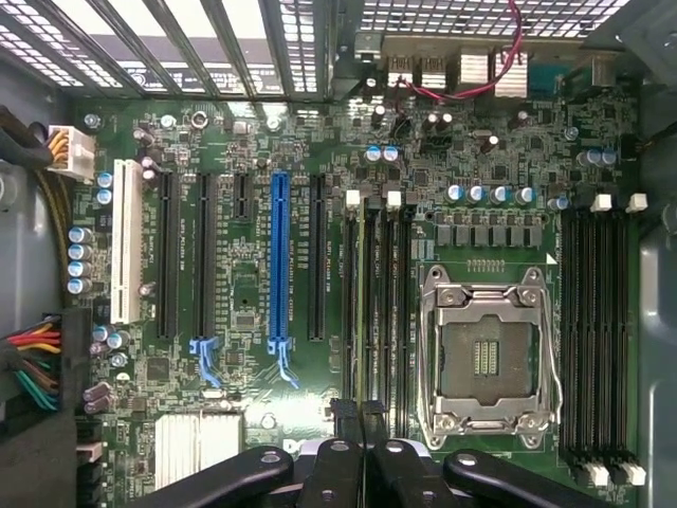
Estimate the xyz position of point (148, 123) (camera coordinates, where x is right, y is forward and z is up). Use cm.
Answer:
(-10.6, 23.3, 7.6)

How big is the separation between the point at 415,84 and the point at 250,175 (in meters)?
0.104

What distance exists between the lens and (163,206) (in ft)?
0.745

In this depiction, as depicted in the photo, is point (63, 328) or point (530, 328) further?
point (530, 328)

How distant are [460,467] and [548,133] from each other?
0.215m

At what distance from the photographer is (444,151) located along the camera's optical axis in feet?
0.781

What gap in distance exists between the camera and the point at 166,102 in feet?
0.766

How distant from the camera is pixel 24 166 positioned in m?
0.182

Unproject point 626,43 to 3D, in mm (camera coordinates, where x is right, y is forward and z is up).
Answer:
(138, 197, 103)

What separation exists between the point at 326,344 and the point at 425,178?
0.110 m

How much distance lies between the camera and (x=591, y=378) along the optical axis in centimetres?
23.7

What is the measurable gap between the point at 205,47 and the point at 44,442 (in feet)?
0.620

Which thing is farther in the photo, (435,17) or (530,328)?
(530,328)

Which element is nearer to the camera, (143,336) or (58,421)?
(58,421)

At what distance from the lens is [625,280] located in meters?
0.237

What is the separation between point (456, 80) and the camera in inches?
8.55

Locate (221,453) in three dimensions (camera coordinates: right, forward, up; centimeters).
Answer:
(-6.2, 22.3, -10.5)

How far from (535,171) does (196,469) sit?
252 millimetres

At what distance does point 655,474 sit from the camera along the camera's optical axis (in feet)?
0.756

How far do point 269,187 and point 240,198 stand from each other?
0.017 meters

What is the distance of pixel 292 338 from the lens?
23.3 centimetres
